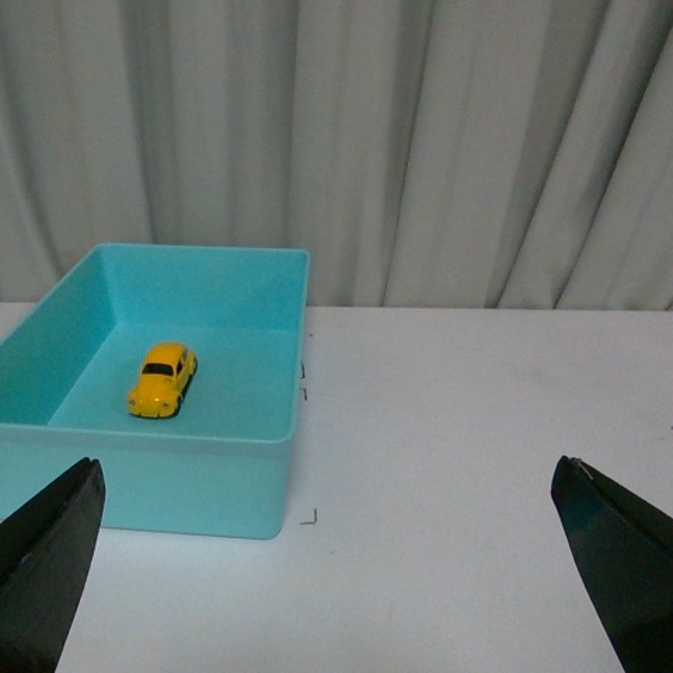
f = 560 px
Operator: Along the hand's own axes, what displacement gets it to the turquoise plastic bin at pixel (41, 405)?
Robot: Left by 8.1 inches; down by 8.6 inches; forward by 12.4 inches.
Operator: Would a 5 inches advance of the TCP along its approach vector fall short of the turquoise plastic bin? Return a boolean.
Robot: True
